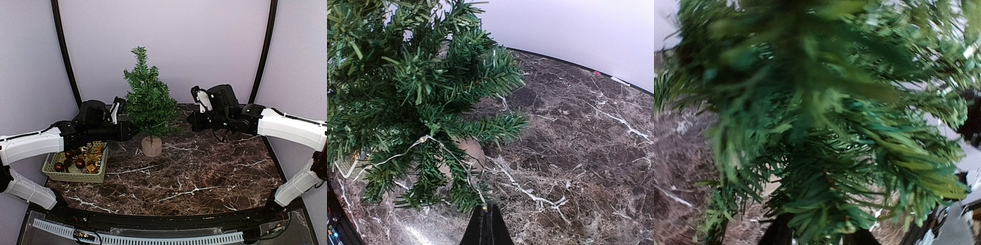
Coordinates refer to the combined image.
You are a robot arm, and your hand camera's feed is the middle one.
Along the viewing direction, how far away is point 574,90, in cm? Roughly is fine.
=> 40 centimeters
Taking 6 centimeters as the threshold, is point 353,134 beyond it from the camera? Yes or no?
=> yes
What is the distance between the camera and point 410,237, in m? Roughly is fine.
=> 0.29 meters
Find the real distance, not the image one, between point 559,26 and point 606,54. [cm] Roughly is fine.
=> 15 centimeters
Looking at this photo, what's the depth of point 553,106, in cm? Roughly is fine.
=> 39 centimeters
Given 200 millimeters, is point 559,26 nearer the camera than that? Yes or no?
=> no
